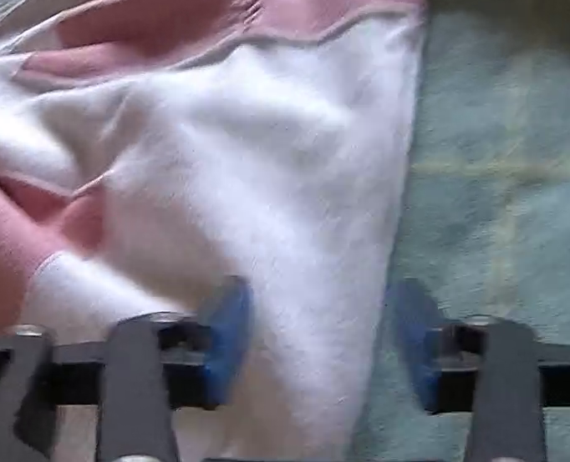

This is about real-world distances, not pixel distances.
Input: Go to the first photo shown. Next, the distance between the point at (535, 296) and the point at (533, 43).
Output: 13.1 centimetres
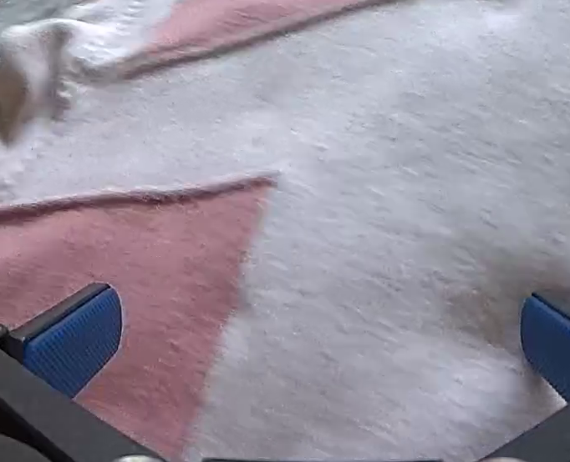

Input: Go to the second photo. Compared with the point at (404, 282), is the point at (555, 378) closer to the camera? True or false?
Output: True
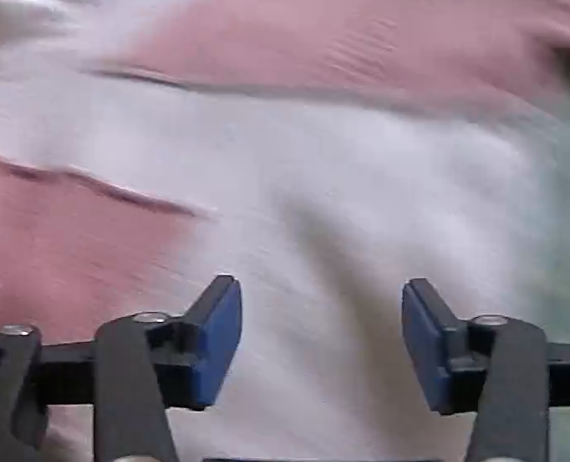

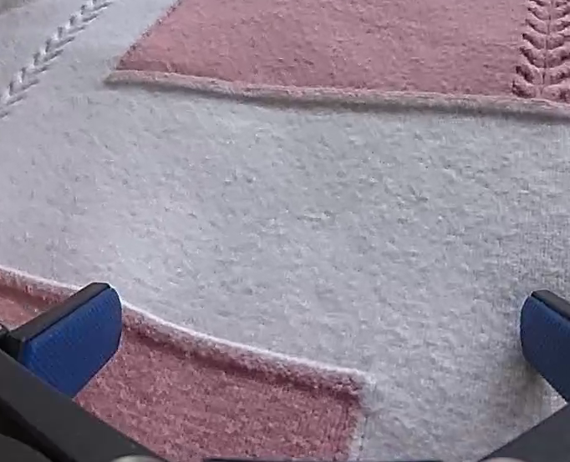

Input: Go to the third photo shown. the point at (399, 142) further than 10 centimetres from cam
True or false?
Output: True
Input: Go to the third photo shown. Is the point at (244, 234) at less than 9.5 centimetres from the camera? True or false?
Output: False
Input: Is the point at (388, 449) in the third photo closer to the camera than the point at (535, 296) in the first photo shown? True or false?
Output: True
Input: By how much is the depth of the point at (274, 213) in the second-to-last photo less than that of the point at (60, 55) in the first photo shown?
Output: 17.3 centimetres
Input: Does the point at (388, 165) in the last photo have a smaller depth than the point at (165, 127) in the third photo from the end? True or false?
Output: True
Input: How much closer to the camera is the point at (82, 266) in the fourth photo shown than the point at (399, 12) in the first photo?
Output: 9.5 centimetres
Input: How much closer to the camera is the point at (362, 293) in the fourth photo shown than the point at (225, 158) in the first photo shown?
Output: 8.7 centimetres
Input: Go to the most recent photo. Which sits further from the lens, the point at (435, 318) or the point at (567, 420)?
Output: The point at (435, 318)
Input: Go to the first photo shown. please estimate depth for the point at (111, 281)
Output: 24.8 centimetres
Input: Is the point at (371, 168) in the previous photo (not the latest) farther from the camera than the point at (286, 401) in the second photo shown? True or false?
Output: True
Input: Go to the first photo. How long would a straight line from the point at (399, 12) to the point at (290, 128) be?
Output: 8.7 centimetres
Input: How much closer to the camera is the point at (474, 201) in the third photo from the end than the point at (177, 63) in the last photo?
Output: 7.2 centimetres
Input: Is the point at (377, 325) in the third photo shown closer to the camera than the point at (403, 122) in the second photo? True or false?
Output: True
